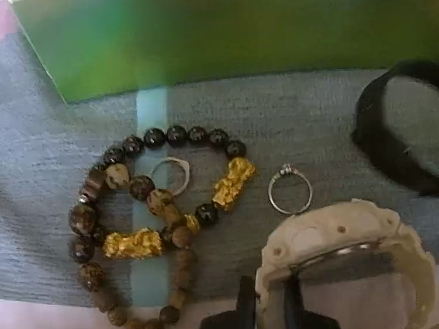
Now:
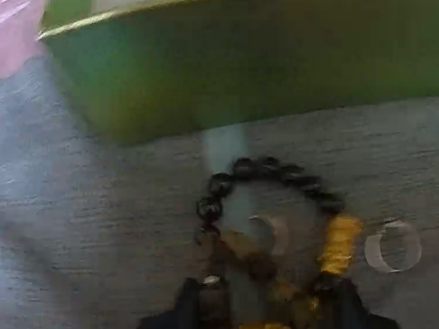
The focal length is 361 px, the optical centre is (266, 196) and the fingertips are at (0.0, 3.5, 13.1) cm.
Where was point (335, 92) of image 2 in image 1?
[261, 59]
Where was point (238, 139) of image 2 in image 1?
[167, 97]
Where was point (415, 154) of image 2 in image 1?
[324, 115]
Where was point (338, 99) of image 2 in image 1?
[264, 66]
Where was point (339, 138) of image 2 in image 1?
[256, 98]
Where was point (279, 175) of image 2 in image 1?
[194, 126]
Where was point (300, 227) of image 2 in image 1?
[205, 170]
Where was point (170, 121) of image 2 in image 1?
[114, 82]
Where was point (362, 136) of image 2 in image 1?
[277, 97]
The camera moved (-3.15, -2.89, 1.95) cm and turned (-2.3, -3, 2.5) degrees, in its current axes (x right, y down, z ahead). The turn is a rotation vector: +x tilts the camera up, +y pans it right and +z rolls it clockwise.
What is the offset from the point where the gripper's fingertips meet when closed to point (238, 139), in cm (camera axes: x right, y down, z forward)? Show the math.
In image 1: (167, 97)
Lens distortion: too large to triangulate
Depth by eye ≈ 14.7 cm
Right of the camera = (x - centre x) × depth / focal length = (238 - 266) × 14.7 / 361 = -1.1 cm
Down from the camera = (y - centre y) × depth / focal length = (139 - 196) × 14.7 / 361 = -2.3 cm
From the fingertips = (right, down, depth) - fingertips = (-1.1, -2.3, 14.7) - (0.0, 3.5, 13.1) = (-1.1, -5.8, 1.6) cm
Between the fingers? no
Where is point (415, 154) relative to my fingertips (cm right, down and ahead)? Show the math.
In image 1: (324, 115)
Lens distortion: too large to triangulate
Depth by eye ≈ 15.0 cm
Right of the camera ≈ 6.6 cm
Down from the camera ≈ -1.9 cm
From the fingertips = (right, down, depth) - fingertips = (6.6, -1.9, 15.0) - (0.0, 3.5, 13.1) = (6.6, -5.4, 1.9) cm
Between the fingers? no
